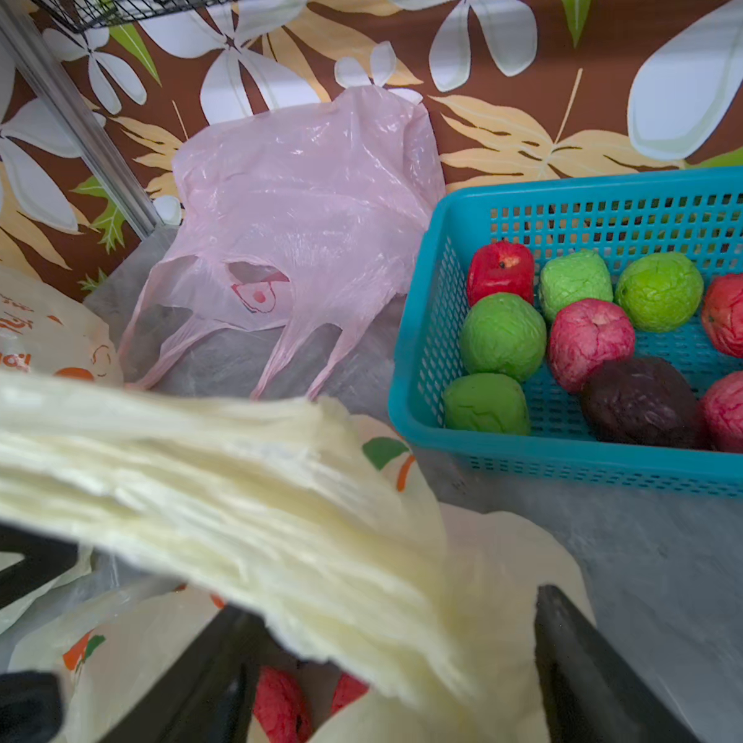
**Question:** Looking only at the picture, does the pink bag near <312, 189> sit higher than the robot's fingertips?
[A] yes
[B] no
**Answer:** [A]

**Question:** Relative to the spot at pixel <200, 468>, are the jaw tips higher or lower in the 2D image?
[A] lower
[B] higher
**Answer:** [A]

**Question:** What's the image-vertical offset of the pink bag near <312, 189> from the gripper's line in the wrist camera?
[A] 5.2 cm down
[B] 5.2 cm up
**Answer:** [B]

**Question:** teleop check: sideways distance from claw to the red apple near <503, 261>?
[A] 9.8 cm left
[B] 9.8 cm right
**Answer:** [B]

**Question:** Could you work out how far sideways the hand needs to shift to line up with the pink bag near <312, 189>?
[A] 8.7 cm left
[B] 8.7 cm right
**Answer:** [A]

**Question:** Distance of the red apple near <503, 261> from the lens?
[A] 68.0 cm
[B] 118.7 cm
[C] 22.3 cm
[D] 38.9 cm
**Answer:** [D]

